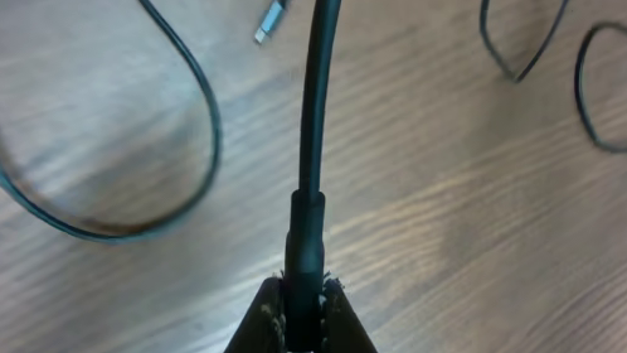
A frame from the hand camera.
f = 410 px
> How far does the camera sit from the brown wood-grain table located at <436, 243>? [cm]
33.5 cm
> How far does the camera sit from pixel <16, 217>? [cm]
23.6 cm
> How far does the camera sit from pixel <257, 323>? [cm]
7.3 cm
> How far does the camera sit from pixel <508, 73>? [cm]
34.9 cm
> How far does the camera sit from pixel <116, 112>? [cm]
24.9 cm
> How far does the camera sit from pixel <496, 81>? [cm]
34.5 cm
